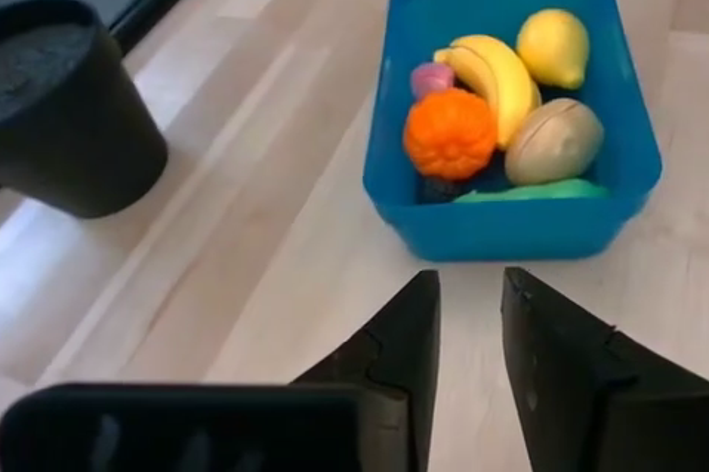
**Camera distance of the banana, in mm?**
279mm.

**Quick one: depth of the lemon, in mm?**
275mm.

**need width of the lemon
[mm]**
41mm.

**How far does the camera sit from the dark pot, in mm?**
240mm.

